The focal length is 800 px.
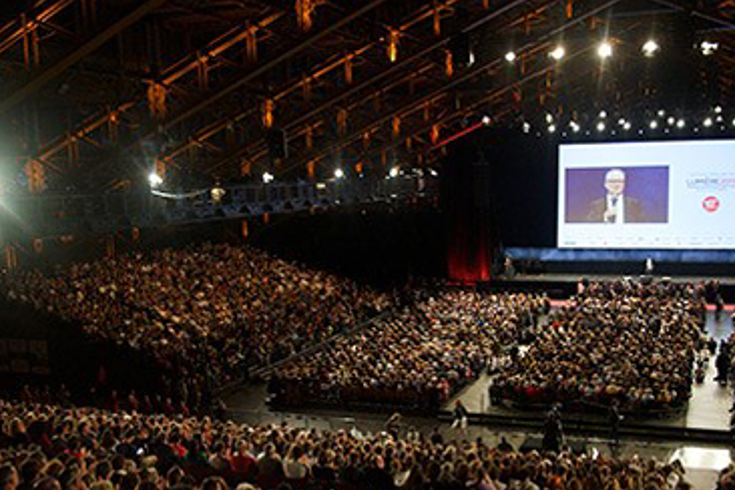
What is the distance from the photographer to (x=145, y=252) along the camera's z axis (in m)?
29.2

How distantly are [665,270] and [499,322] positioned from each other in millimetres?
13057

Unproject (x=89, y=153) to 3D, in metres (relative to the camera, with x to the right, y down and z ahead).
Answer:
(-7.98, -2.61, 23.10)

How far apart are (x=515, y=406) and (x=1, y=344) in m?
14.1

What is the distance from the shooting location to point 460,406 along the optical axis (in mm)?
18828

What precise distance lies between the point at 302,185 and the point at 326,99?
733 centimetres

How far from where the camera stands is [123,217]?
20.6 meters

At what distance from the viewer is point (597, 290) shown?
31.2 metres

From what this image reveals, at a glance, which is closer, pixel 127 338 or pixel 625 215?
pixel 127 338

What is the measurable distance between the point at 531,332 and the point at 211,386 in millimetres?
11092

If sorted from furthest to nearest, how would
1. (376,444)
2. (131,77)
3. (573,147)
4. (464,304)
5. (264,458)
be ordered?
(573,147) > (464,304) > (131,77) > (376,444) > (264,458)

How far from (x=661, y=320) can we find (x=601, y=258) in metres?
11.9

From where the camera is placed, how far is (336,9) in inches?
746

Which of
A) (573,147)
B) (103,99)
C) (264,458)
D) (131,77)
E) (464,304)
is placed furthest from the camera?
(573,147)

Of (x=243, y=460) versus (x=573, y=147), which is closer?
(x=243, y=460)

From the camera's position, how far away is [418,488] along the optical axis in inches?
372

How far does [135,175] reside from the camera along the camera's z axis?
2078 centimetres

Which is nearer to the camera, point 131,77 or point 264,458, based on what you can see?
point 264,458

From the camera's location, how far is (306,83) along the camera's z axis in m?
21.9

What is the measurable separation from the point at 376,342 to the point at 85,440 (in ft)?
45.7

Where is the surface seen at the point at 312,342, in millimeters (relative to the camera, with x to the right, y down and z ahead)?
(-1867, 3303, 26905)

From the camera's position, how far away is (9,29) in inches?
633

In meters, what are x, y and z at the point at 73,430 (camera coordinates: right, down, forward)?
(-4.52, 2.85, 12.14)
